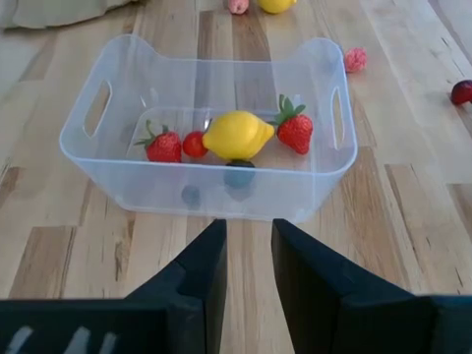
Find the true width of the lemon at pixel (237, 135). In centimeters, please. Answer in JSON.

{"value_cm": 4.9}

